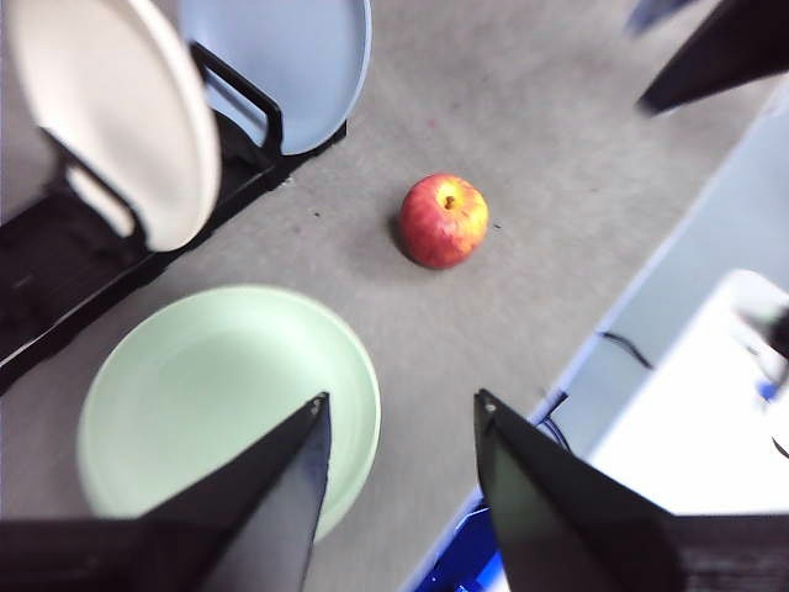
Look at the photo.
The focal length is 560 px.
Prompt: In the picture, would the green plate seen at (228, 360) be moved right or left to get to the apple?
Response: Right.

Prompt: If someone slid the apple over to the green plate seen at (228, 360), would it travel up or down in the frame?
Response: Down.

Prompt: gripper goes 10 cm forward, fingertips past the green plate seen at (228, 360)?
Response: No.

